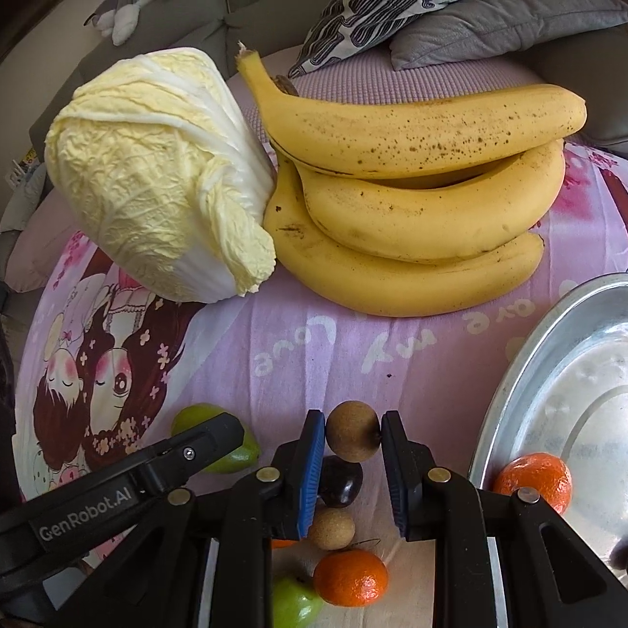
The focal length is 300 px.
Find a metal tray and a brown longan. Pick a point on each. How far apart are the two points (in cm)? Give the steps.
Metal tray: pixel (528, 387), depth ≈ 12.8 cm
Brown longan: pixel (352, 436), depth ≈ 11.7 cm
Offset across the image ≈ 9.0 cm
Depth offset = 12.8 - 11.7 = 1.1 cm
Distance = √(offset across the image² + depth offset²) = √(9.0² + 1.1²) = 9.1 cm
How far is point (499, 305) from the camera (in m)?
0.164
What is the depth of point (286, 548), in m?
0.140
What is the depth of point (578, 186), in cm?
17.9
